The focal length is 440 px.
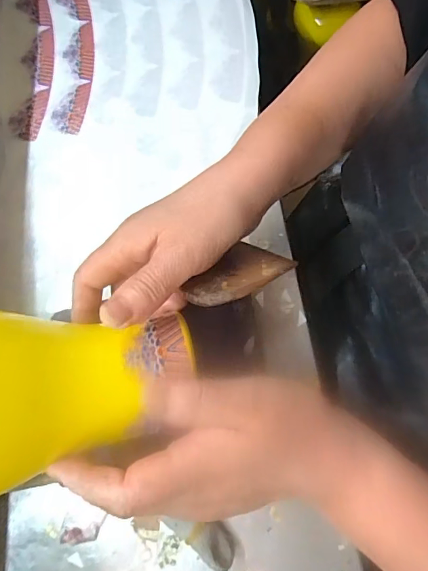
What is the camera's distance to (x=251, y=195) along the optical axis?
0.253 metres

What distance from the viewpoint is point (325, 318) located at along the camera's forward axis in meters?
0.369

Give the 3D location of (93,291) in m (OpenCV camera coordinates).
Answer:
(-0.074, 0.001, 0.283)

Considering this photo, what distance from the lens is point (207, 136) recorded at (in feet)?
1.356

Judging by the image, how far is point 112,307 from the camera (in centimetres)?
23.9

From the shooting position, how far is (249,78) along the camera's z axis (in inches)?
16.67

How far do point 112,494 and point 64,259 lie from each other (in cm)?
22.4

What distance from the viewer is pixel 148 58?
441 millimetres

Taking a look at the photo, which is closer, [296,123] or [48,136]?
[296,123]

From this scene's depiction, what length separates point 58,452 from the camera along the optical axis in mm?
248

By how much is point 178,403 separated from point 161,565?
0.170 m

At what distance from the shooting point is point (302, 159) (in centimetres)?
27.3

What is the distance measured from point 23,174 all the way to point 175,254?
25.4cm

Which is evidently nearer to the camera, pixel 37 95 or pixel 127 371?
pixel 127 371

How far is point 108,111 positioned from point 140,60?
0.073 m

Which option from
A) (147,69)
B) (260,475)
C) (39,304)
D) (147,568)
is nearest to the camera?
(260,475)

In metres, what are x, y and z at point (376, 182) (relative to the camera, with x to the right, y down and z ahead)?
(0.098, -0.063, 0.252)

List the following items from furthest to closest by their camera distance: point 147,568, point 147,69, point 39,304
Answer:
1. point 147,69
2. point 39,304
3. point 147,568

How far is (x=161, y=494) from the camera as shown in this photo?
0.774 feet

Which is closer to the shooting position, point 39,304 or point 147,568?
point 147,568

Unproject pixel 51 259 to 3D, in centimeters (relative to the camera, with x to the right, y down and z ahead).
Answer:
(-14.3, -2.7, 40.3)

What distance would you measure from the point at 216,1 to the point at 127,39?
110 millimetres

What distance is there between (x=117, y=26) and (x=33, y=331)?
36.8cm
